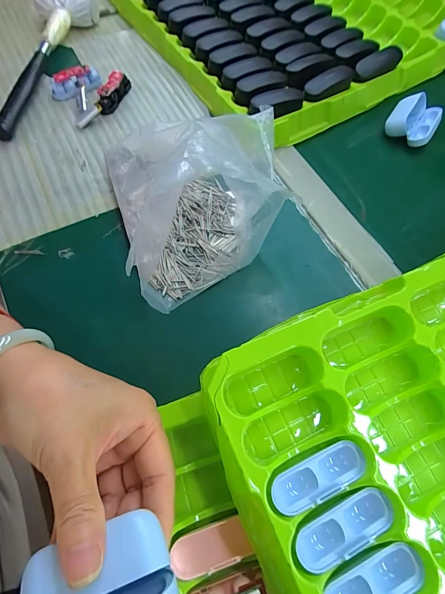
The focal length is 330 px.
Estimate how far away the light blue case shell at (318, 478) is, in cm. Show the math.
Edge pixels: (272, 504), (362, 453)
Physical span: about 6.5 cm
Span in the image = sqrt((362 - 272)^2 + (504 - 453)^2) = 103 px
Distance = focal length * physical span / span in the image = 330 * 6.5 / 103 = 20.8 cm
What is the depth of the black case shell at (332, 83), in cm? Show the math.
Edge pixels: (304, 95), (354, 72)
Physical span: about 6.4 cm
Span in the image = sqrt((354 - 304)^2 + (95 - 72)^2) = 55 px
Distance = focal length * physical span / span in the image = 330 * 6.4 / 55 = 38.4 cm
